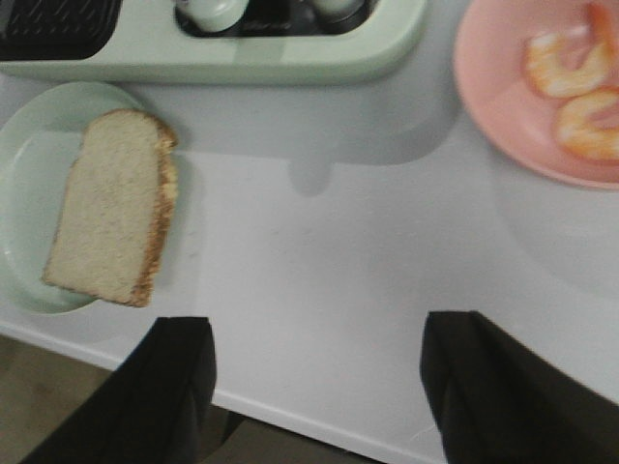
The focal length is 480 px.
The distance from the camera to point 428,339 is 105 millimeters.
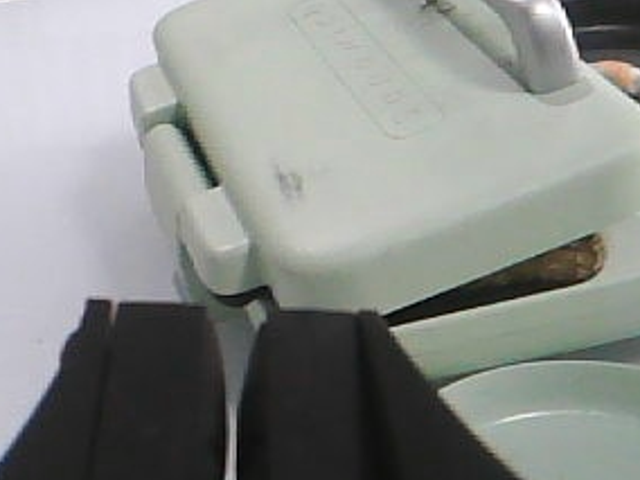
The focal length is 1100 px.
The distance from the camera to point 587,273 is 458 millimeters.
